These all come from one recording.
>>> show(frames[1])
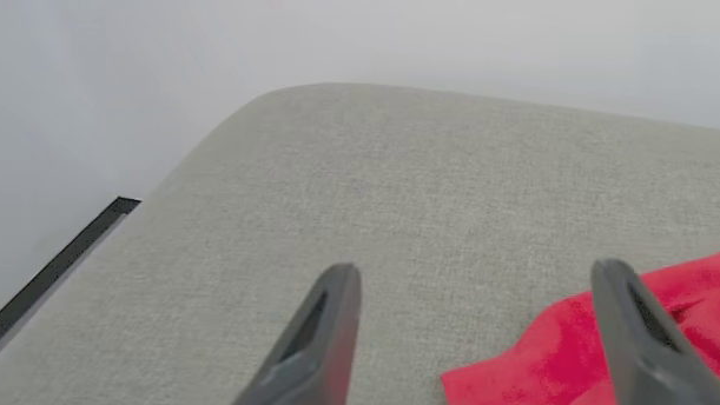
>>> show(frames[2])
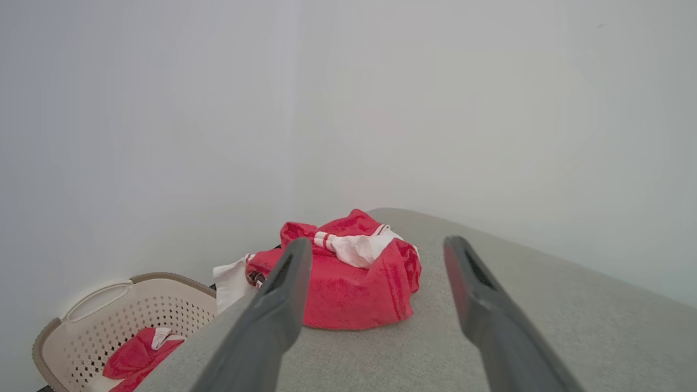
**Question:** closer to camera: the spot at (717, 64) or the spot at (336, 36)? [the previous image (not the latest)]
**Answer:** The spot at (717, 64).

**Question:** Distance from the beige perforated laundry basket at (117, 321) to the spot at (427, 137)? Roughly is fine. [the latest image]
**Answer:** Around 69 cm.

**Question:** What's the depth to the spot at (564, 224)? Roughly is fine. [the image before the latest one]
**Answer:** Around 31 cm.

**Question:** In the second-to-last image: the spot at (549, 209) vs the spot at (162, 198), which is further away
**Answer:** The spot at (162, 198).

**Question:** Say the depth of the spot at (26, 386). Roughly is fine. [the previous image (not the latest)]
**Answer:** Around 28 cm.

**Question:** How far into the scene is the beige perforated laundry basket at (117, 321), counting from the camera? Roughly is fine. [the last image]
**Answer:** Around 63 cm.

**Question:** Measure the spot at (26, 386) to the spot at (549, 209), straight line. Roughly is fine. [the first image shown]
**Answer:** Around 27 cm.

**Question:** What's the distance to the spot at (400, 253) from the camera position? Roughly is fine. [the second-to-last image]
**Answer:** Around 31 cm.

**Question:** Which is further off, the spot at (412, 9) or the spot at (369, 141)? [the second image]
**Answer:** The spot at (369, 141).

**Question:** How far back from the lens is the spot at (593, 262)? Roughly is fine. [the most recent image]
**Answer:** Around 58 cm.

